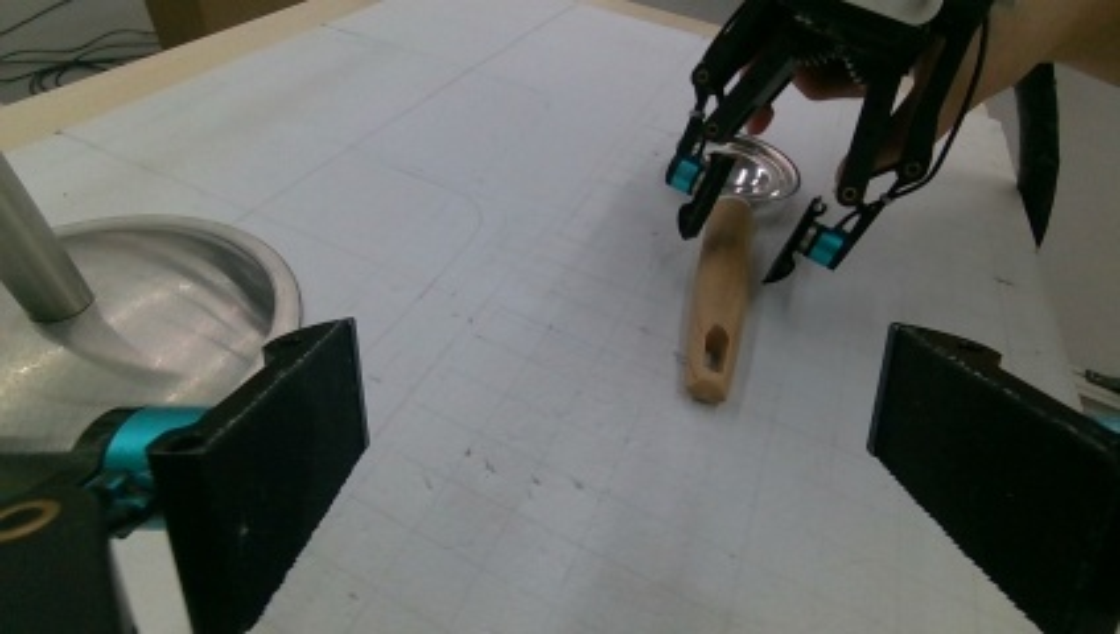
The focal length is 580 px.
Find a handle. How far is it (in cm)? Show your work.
Location: (725, 249)
Endpoints: (692, 297), (747, 303)
Apparent span = √((747 − 692)² + (303 − 297)²) = 55 px
Physical span ≈ 2.3 cm
Distance from the camera = focal length × physical span / apparent span = 580 × 2.3 / 55 = 24.3 cm
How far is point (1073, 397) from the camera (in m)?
0.250
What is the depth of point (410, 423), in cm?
20.2
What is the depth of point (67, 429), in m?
0.183
